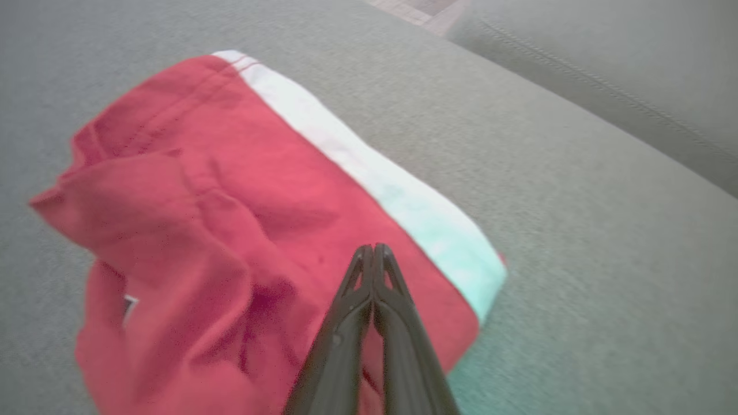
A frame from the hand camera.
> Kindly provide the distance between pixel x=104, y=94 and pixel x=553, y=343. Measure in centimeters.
Approximately 33 cm.
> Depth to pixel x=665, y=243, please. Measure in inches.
Approximately 7 in.
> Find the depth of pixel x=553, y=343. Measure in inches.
Approximately 5 in.
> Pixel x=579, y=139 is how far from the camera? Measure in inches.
Approximately 8 in.
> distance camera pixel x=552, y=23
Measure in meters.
Approximately 0.35 m.
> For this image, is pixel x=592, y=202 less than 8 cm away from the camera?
No.
